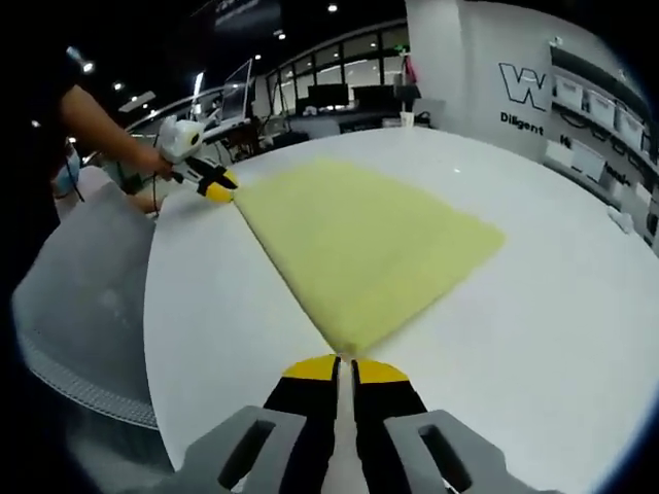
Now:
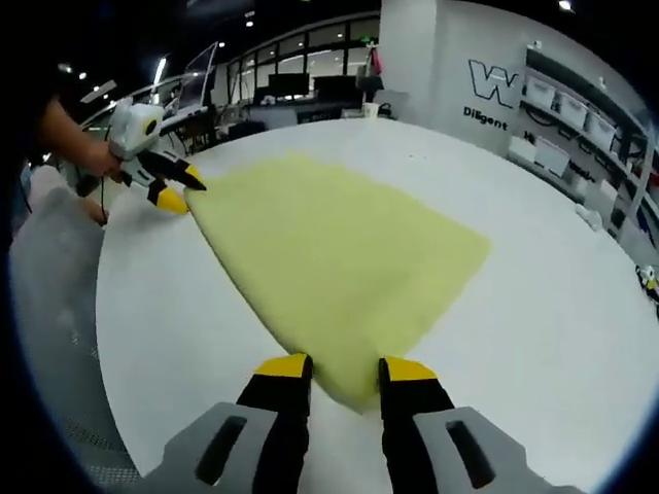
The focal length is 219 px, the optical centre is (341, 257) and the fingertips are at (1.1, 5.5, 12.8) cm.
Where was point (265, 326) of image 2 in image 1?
[293, 294]
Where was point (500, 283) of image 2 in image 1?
[509, 272]
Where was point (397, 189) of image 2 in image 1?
[422, 191]
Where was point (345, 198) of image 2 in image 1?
[373, 198]
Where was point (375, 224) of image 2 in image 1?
[396, 219]
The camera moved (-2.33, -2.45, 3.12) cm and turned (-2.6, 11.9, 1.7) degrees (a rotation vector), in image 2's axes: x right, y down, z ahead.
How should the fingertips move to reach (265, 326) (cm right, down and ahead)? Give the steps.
In image 1: (293, 294)
Lens distortion: too large to triangulate
Depth by eye ≈ 13.5 cm
Right of the camera ≈ -5.1 cm
Down from the camera ≈ 4.7 cm
Offset = (right, down, depth) - fingertips = (-5.1, 4.7, 13.5) - (1.1, 5.5, 12.8) = (-6.2, -0.8, 0.7) cm
Between the fingers? no
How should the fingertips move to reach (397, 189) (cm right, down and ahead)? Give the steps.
In image 1: (422, 191)
Lens distortion: too large to triangulate
Depth by eye ≈ 28.6 cm
Right of the camera ≈ 7.8 cm
Down from the camera ≈ -9.4 cm
Offset = (right, down, depth) - fingertips = (7.8, -9.4, 28.6) - (1.1, 5.5, 12.8) = (6.7, -14.9, 15.8) cm
Between the fingers? no
